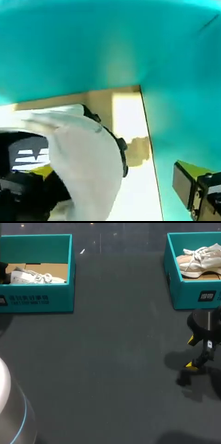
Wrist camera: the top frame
**Question:** Estimate how far from the lens point (139, 163) is. (in centimeters)
**Answer:** 18.8 cm

**Question:** Point (14, 90): less than 20 cm from camera?
**Answer:** Yes

**Question:** Please tell me the depth of point (152, 144) as seen from the camera. (in centimeters)
**Answer:** 18.5 cm

